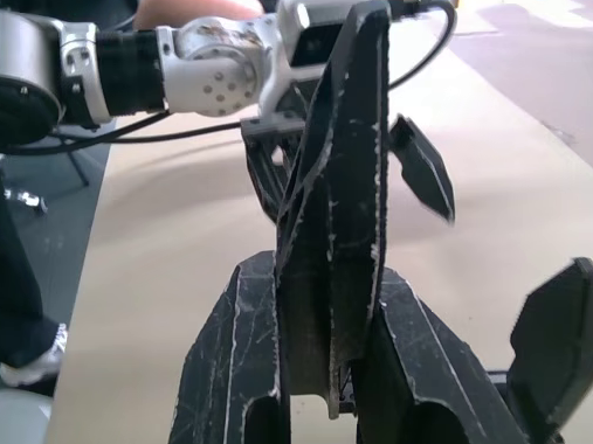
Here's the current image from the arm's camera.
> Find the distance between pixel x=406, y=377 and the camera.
6.0 cm
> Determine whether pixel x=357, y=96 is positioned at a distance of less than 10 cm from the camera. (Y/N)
Y
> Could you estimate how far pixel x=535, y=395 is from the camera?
14.1 cm
